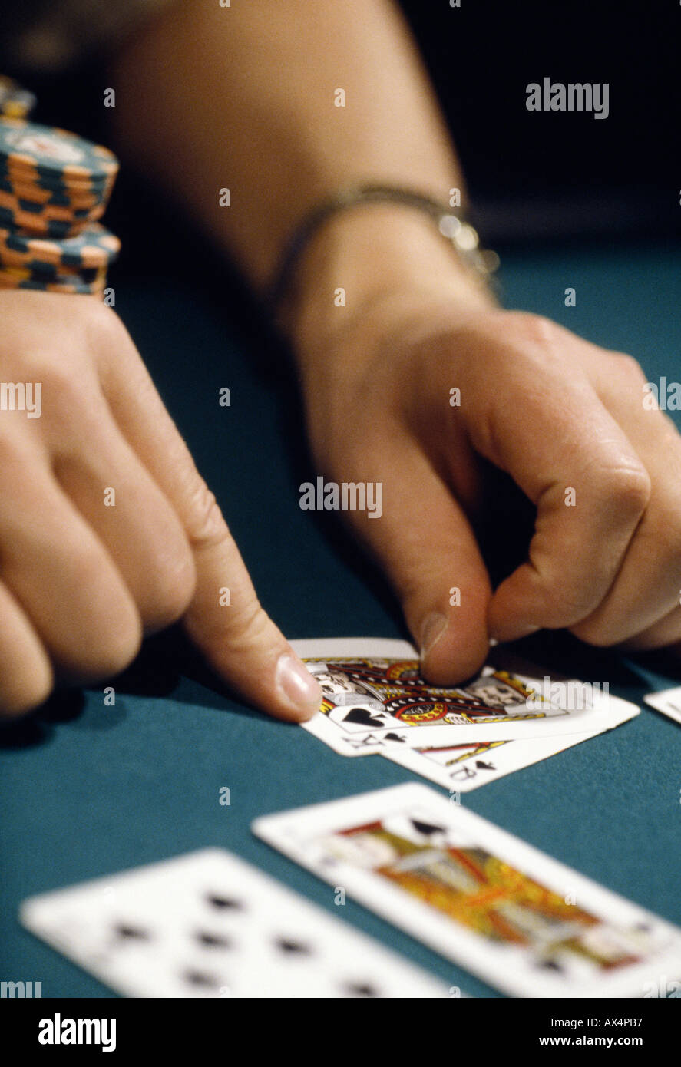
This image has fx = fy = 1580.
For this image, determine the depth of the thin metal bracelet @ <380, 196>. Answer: 48cm
